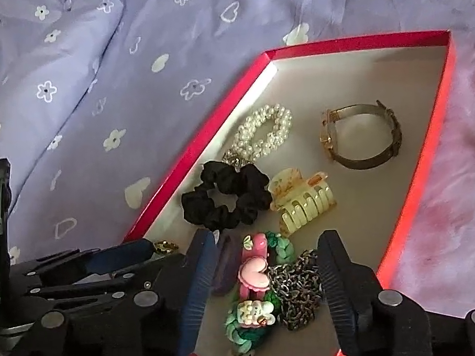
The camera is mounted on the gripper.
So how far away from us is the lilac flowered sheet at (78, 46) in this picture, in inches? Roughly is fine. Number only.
23
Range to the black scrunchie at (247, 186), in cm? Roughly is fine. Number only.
23
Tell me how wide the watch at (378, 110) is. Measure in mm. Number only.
56
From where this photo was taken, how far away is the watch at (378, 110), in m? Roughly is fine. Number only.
0.23
